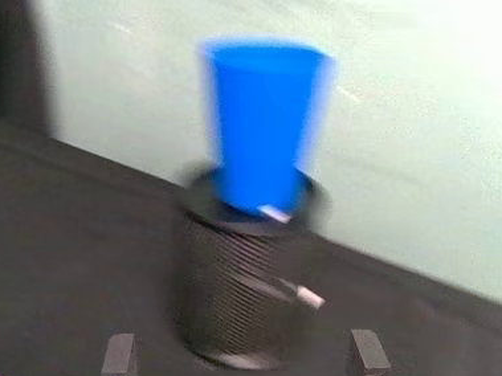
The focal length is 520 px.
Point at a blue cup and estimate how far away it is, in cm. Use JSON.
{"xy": [268, 80], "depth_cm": 24.0}
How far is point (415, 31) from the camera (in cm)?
57.9
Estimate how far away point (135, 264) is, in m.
0.395
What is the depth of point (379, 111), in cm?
63.8
